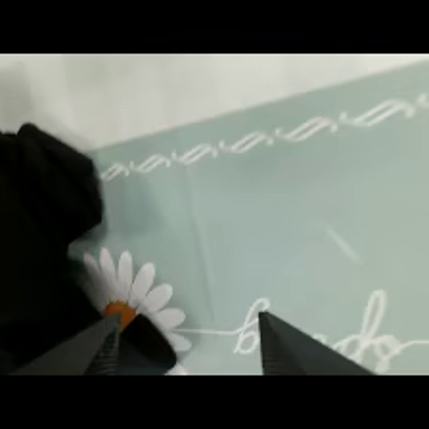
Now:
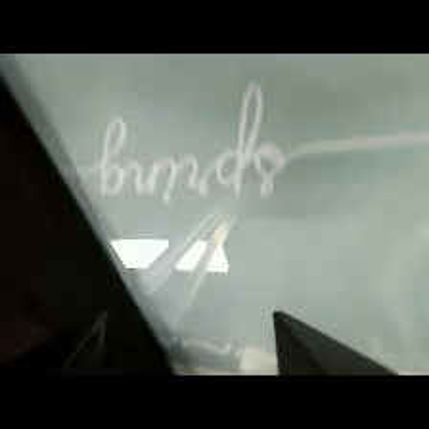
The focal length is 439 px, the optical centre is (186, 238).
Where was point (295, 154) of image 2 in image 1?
[408, 345]
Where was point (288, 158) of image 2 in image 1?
[401, 347]
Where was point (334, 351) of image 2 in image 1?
on the gripper
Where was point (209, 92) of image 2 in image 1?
[341, 289]
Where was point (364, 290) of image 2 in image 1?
out of view
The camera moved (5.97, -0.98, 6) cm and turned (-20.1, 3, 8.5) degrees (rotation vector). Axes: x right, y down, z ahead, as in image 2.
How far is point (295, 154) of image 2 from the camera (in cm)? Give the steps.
In image 1: (408, 345)
Lens distortion: small
Corrected for the turn = (408, 345) rotated by (20.1, -3, -8.5) degrees = (379, 157)
Shift in x = 379 - 295 = 84 px
Pixels from centre = 379 - 186 = 193 px
Depth = (focal length * move right - pixels from centre * move ahead) / shift = (439 * 5.97 - 193 * 6) / 84 = (2620.83 - 1158) / 84 = 1462.83 / 84 = 17.4 cm
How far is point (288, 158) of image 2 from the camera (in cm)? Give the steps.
In image 1: (401, 347)
Lens distortion: small
Corrected for the turn = (401, 347) rotated by (20.1, -3, -8.5) degrees = (373, 160)
Shift in x = 373 - 288 = 85 px
Pixels from centre = 373 - 186 = 187 px
Depth = (focal length * move right - pixels from centre * move ahead) / shift = (439 * 5.97 - 187 * 6) / 85 = (2620.83 - 1122) / 85 = 1498.83 / 85 = 17.6 cm
